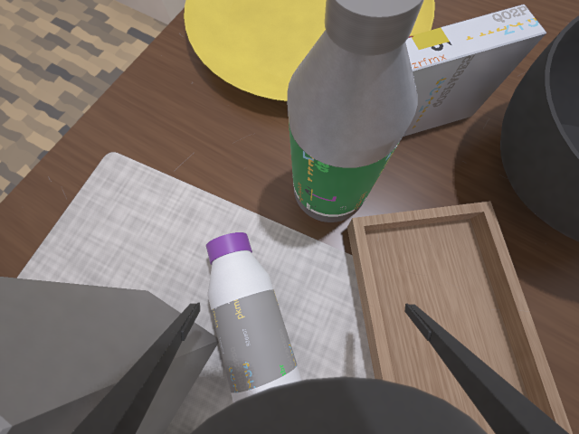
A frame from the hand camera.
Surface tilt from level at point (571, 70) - 64°
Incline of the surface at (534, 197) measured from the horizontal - 71°
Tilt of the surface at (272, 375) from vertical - 67°
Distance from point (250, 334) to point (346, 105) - 0.131m
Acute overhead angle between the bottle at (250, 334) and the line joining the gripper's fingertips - 71°
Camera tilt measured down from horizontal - 72°
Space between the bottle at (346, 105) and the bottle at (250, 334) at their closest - 0.047m
